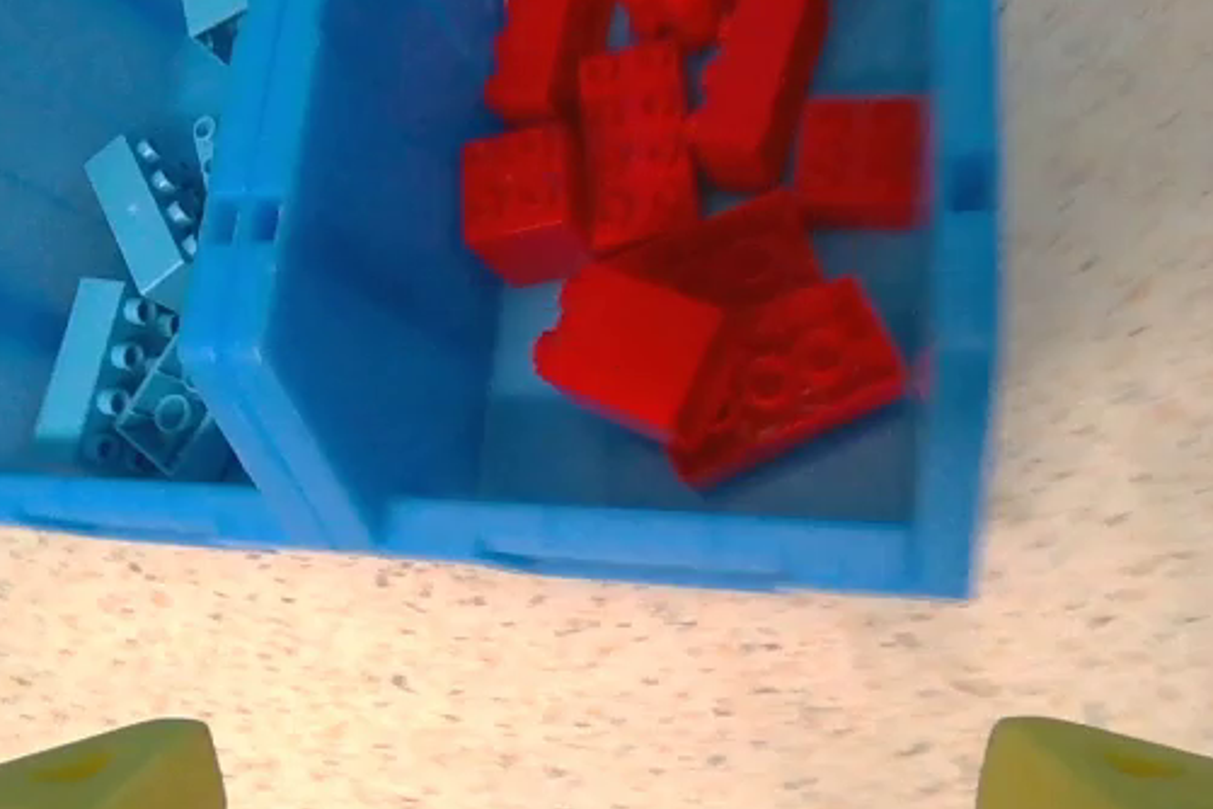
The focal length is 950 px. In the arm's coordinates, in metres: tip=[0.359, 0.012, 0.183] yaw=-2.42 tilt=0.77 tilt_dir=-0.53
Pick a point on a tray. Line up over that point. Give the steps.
Tray: at (654, 546)
Where the gripper would land: (786, 706)
Gap right in the picture ≈ -0.022 m
Gap up in the picture ≈ 0.038 m
Picture right, in the arm's axes = (cos(yaw), sin(yaw)) = (cos(-2.42), sin(-2.42)) = (-0.751, -0.661)
Picture up, in the arm's axes = (-sin(yaw), cos(yaw)) = (0.661, -0.751)
Move = gap right · picture right + gap up · picture up = -0.022 · (-0.751, -0.661) + 0.038 · (0.661, -0.751) = (0.042, -0.014) m
Goal = tip + move = (0.359, 0.012) + (0.042, -0.014) = (0.401, -0.002) m
Distance to move = √(0.042² + (-0.014)²) = 0.044 m
Lined up before the move (within 0.02 m)? 0.044 ≥ 0.02, so no
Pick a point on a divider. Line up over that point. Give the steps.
Divider: at (294, 187)
Where the gripper would land: (786, 706)
Gap right in the picture ≈ -0.086 m
Gap up in the picture ≈ 0.110 m
Picture right, in the arm's axes = (cos(yaw), sin(yaw)) = (cos(-2.42), sin(-2.42)) = (-0.751, -0.661)
Picture up, in the arm's axes = (-sin(yaw), cos(yaw)) = (0.661, -0.751)
Move = gap right · picture right + gap up · picture up = -0.086 · (-0.751, -0.661) + 0.110 · (0.661, -0.751) = (0.137, -0.026) m
Goal = tip + move = (0.359, 0.012) + (0.137, -0.026) = (0.496, -0.014) m
Distance to move = √(0.137² + (-0.026)²) = 0.139 m
Lined up before the move (within 0.02 m)? 0.139 ≥ 0.02, so no
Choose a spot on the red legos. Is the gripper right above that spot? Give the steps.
Red legos: at (691, 187)
Where the gripper would land: (786, 706)
Gap right in the picture ≈ -0.015 m
Gap up in the picture ≈ 0.142 m
Picture right, in the arm's axes = (cos(yaw), sin(yaw)) = (cos(-2.42), sin(-2.42)) = (-0.751, -0.661)
Picture up, in the arm's axes = (-sin(yaw), cos(yaw)) = (0.661, -0.751)
Move = gap right · picture right + gap up · picture up = -0.015 · (-0.751, -0.661) + 0.142 · (0.661, -0.751) = (0.105, -0.097) m
Goal = tip + move = (0.359, 0.012) + (0.105, -0.097) = (0.464, -0.085) m
Distance to move = √(0.105² + (-0.097)²) = 0.143 m
Lined up (within 0.02 m)? 0.143 ≥ 0.02, so no
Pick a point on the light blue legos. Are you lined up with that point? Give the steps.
Light blue legos: at (134, 342)
Where the gripper would land: (786, 706)
Gap right in the picture ≈ -0.204 m
Gap up in the picture ≈ 0.116 m
Picture right, in the arm's axes = (cos(yaw), sin(yaw)) = (cos(-2.42), sin(-2.42)) = (-0.751, -0.661)
Picture up, in the arm's axes = (-sin(yaw), cos(yaw)) = (0.661, -0.751)
Move = gap right · picture right + gap up · picture up = -0.204 · (-0.751, -0.661) + 0.116 · (0.661, -0.751) = (0.230, 0.048) m
Goal = tip + move = (0.359, 0.012) + (0.230, 0.048) = (0.589, 0.060) m
Distance to move = √(0.230² + 0.048²) = 0.235 m
Lined up (within 0.02 m)? 0.235 ≥ 0.02, so no
